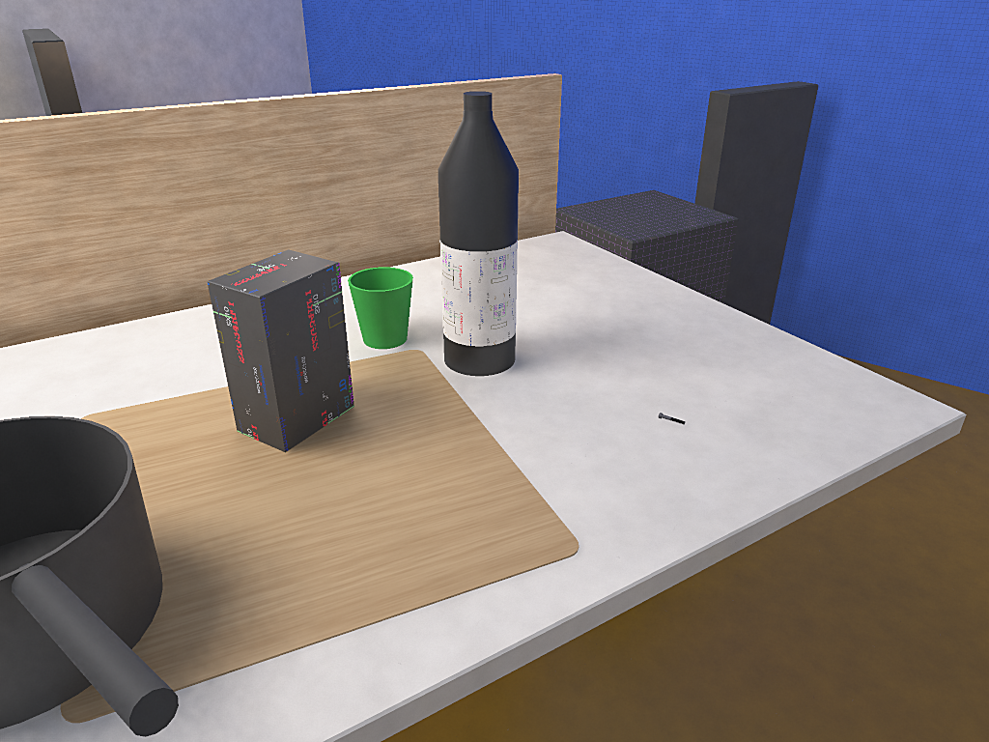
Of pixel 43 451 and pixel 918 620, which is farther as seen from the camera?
pixel 918 620

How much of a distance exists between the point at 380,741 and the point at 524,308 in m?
0.658

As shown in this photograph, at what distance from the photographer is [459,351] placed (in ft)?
2.838

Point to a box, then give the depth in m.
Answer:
(284, 346), 0.693 m

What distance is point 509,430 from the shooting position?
773mm

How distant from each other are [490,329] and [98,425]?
420 millimetres

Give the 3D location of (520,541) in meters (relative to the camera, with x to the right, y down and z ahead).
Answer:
(0.022, 0.144, 0.622)

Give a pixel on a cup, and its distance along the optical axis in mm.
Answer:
(382, 306), 896 mm

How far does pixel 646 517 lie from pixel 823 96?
7.745ft

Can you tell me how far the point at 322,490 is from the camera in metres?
0.681

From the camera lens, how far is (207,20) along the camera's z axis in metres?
3.349

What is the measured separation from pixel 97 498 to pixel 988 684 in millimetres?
1740

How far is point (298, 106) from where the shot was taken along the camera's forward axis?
3.427ft

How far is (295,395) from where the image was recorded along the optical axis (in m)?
0.723

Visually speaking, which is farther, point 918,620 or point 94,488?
point 918,620

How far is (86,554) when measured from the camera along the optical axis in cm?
46.6

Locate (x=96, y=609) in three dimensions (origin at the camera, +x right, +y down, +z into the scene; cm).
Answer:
(-26.2, 15.6, 48.4)

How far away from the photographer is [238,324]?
0.685 meters

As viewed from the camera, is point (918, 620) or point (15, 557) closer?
point (15, 557)
